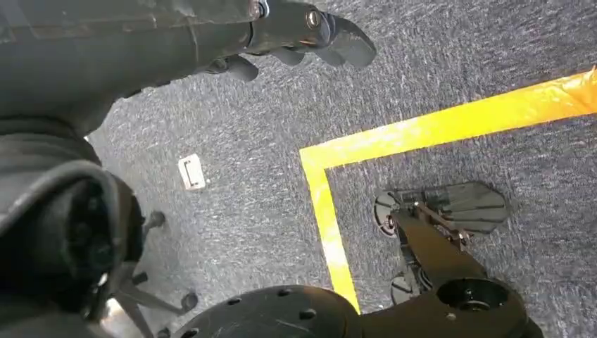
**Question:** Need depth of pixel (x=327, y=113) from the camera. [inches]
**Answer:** 23 in.

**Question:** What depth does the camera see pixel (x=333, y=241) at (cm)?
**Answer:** 62 cm.

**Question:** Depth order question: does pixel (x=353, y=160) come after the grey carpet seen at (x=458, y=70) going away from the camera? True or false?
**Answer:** True.

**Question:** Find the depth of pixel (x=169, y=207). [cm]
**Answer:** 96 cm.

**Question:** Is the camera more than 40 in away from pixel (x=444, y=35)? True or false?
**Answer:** False.

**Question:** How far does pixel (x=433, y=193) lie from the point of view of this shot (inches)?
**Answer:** 19 in.

